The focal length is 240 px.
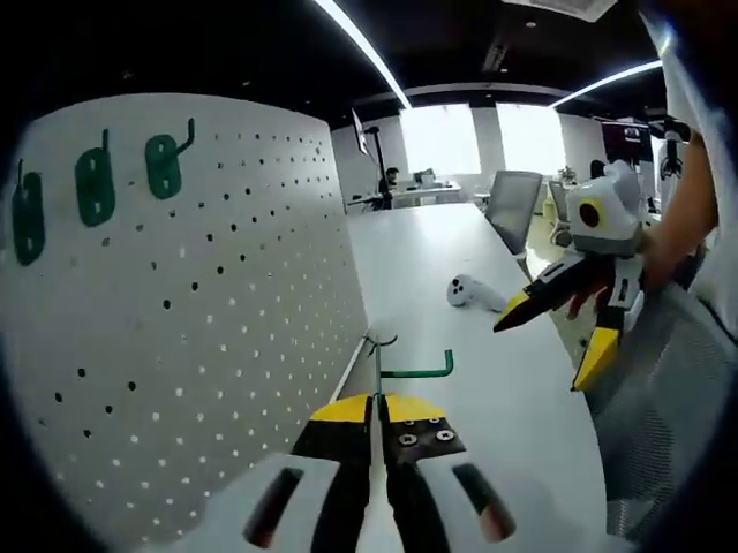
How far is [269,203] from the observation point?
0.207 meters

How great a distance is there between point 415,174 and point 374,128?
2041 mm

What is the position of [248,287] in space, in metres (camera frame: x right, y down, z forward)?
(-0.102, 0.005, 0.184)

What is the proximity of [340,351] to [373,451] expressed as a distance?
0.152 m

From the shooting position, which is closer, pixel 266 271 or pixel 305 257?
pixel 266 271

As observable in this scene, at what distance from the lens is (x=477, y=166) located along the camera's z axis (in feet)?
15.456

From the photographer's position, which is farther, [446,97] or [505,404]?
[446,97]

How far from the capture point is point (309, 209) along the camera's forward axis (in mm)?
274

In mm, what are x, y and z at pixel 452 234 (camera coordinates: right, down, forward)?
(334, -195, 964)

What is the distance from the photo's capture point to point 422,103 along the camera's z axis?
169.79 inches

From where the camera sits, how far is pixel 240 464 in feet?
0.464

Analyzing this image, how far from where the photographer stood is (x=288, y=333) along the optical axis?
0.234m

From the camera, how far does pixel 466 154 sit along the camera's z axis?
183.47 inches

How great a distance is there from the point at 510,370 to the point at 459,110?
19.503ft

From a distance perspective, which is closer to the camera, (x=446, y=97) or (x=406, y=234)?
(x=406, y=234)

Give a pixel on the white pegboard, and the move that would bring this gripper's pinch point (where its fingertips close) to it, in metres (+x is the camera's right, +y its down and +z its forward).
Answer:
(208, 334), offset (-0.113, -0.013, 0.017)

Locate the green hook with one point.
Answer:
(406, 373)

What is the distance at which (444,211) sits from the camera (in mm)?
1478

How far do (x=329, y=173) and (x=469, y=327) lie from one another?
0.348 metres
